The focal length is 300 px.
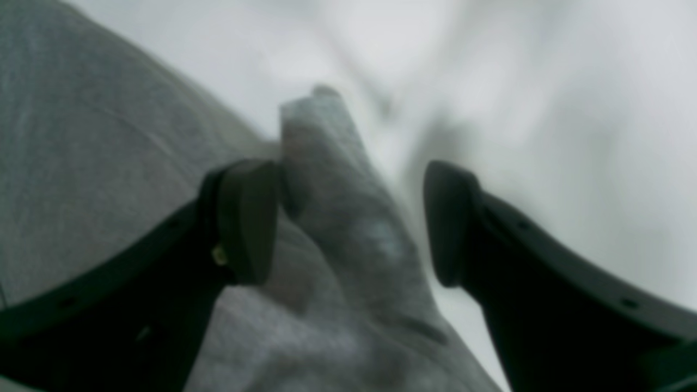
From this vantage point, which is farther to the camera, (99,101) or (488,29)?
(99,101)

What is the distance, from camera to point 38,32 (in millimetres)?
192

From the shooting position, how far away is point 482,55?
0.131 metres

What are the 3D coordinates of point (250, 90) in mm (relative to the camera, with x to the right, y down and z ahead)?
(-53, -57, 160)

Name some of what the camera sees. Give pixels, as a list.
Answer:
- T-shirt (349, 218)

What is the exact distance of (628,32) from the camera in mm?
114

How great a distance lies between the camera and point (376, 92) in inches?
5.65

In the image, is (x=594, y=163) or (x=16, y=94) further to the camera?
(x=16, y=94)

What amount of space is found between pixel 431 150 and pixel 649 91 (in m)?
0.084

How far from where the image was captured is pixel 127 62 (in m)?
0.179

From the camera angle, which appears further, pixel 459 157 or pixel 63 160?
pixel 63 160

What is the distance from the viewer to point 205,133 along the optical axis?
0.165m

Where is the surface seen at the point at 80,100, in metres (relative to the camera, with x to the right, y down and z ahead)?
(-0.169, -0.060, 0.185)

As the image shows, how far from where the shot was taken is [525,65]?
126mm

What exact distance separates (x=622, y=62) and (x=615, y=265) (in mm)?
80

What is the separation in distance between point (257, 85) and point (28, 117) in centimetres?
16.6

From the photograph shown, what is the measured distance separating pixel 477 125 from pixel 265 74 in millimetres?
110

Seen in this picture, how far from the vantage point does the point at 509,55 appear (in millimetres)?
128
